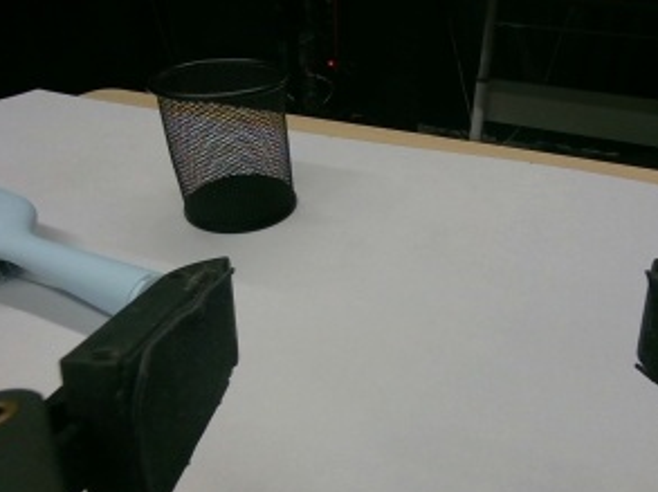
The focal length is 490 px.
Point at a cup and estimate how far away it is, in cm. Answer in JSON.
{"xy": [225, 140], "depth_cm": 30.5}
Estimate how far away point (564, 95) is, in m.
1.634
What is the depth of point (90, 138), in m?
0.478
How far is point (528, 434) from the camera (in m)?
0.214
